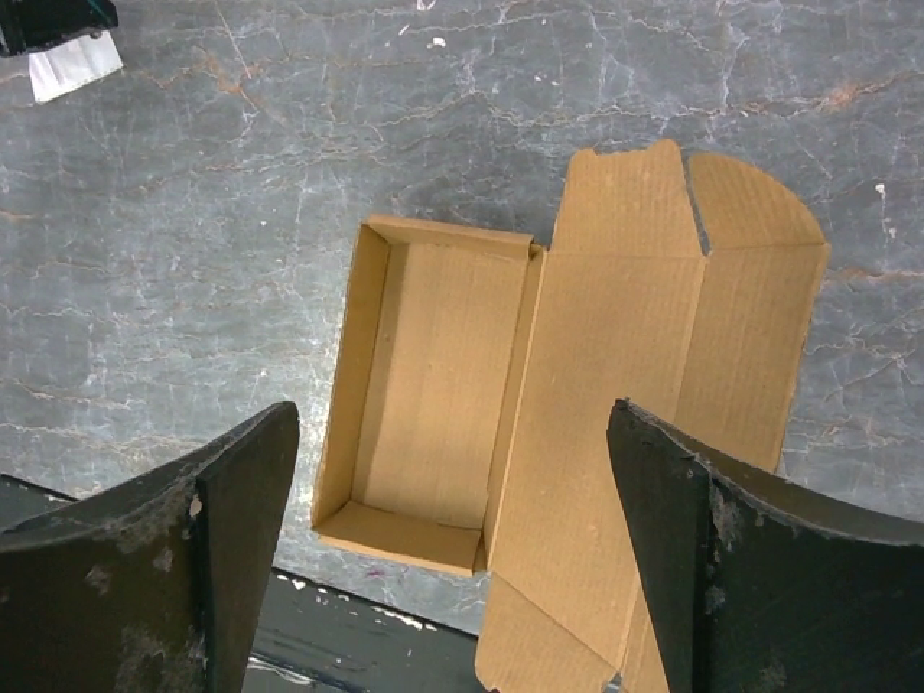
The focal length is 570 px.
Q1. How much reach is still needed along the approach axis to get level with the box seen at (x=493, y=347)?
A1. 5.4 inches.

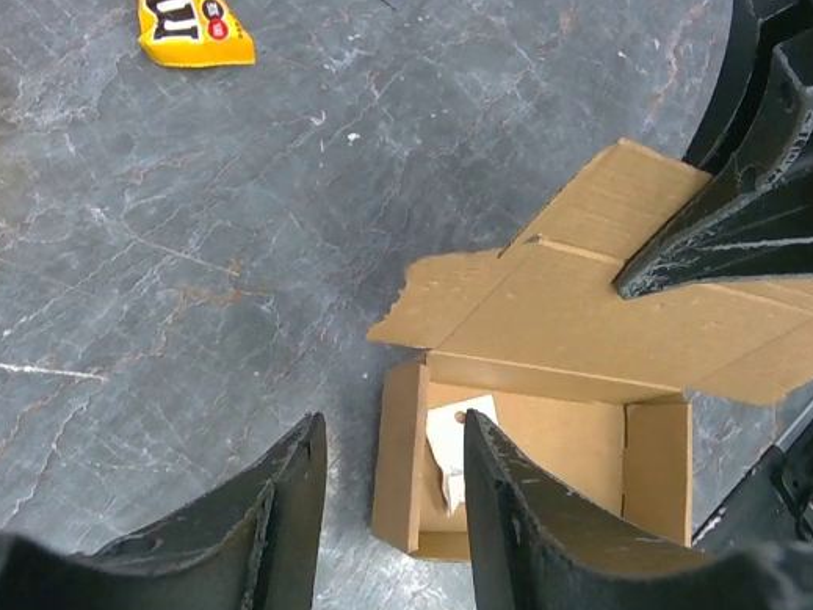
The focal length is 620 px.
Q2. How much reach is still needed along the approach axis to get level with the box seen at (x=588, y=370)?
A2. 5.0 inches.

